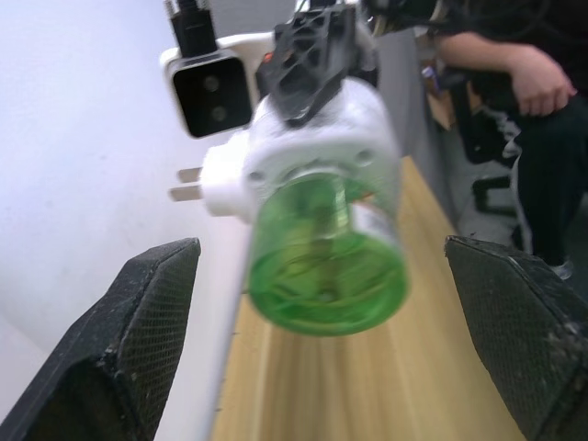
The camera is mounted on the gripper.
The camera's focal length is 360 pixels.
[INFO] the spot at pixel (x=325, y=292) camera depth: 4 inches
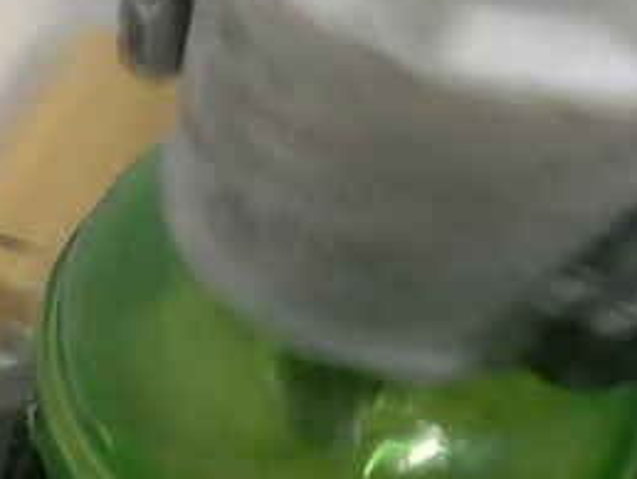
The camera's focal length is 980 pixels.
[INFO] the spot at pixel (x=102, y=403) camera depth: 2 inches
